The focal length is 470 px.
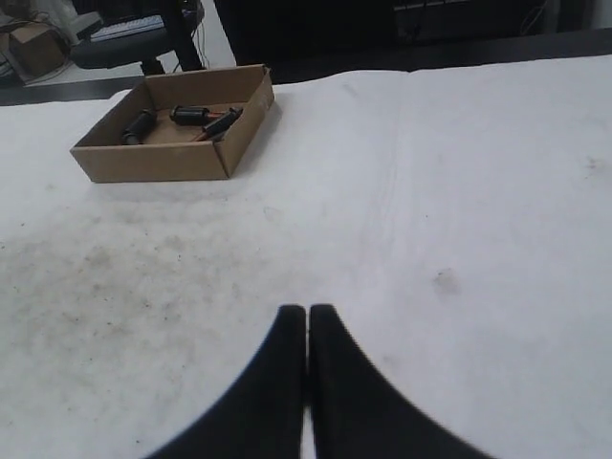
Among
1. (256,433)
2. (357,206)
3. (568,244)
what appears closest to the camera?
(256,433)

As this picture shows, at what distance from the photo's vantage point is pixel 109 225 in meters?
0.40

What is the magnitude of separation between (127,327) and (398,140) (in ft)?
0.86

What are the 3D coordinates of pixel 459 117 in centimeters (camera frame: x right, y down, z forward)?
(13.6, -8.1, 41.8)

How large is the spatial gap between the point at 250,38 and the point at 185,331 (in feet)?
2.63

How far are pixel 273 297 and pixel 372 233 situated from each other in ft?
0.27

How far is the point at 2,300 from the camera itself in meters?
0.35

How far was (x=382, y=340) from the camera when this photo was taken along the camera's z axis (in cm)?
26.3

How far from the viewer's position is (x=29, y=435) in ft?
0.86

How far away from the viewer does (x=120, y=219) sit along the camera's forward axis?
40.0cm

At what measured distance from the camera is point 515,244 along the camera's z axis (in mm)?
297

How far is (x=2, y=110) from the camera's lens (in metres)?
0.65

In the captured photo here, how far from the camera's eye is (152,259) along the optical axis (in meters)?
0.35

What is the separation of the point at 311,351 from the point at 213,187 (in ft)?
1.07

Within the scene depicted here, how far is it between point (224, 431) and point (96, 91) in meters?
0.69

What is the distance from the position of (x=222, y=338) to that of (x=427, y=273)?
5.26 inches

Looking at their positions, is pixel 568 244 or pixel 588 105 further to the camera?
pixel 588 105

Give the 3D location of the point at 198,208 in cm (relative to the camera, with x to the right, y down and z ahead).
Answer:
(-9.1, 0.0, 39.1)

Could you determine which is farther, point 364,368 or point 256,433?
point 364,368

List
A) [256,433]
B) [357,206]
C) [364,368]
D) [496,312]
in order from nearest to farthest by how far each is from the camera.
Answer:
[256,433], [364,368], [496,312], [357,206]

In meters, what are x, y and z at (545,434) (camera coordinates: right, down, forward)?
(0.107, 0.102, 0.211)

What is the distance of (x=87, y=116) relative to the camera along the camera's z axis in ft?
1.89

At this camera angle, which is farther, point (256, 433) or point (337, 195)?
point (337, 195)
